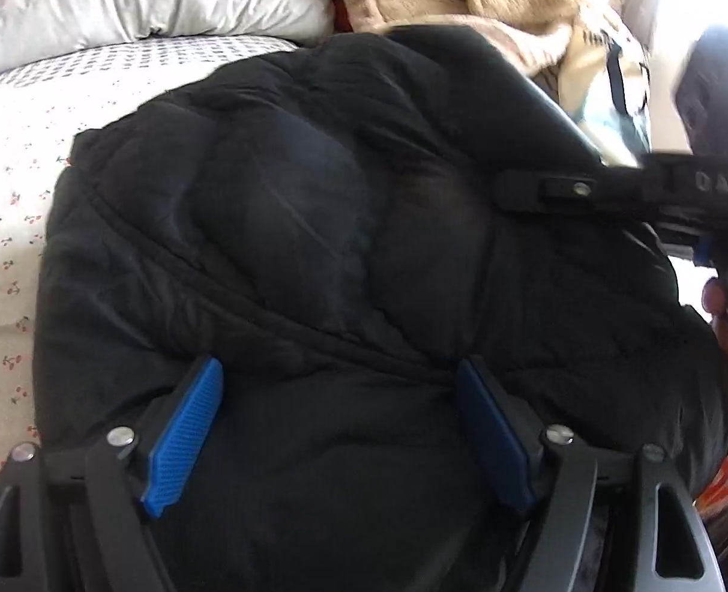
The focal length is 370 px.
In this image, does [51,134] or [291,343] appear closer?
[291,343]

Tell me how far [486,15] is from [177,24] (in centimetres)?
59.5

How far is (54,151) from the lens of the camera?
255 mm

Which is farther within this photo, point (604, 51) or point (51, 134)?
point (604, 51)

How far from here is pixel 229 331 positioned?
0.135 meters

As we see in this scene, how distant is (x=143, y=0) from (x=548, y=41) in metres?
0.716

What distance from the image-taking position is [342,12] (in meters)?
0.591

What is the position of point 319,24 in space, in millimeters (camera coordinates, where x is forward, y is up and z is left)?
(599, 547, 82)

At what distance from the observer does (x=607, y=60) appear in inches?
18.85

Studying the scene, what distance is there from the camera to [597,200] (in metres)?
0.115

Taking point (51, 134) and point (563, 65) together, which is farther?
point (563, 65)

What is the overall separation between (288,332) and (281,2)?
0.699m

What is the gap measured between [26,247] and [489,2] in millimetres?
834

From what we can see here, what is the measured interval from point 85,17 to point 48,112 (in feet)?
0.878

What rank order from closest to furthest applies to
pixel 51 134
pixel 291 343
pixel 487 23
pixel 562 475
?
pixel 562 475, pixel 291 343, pixel 51 134, pixel 487 23

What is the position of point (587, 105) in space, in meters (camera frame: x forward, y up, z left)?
(0.522, 0.339, -0.419)

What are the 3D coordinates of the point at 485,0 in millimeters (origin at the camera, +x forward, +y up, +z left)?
(536, 584, -258)

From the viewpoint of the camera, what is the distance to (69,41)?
13.66 inches

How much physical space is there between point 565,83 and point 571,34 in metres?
0.115

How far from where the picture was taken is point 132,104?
0.322 meters

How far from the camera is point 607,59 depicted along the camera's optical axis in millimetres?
477

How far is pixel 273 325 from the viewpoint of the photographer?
0.137 m

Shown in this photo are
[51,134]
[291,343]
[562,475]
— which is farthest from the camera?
[51,134]
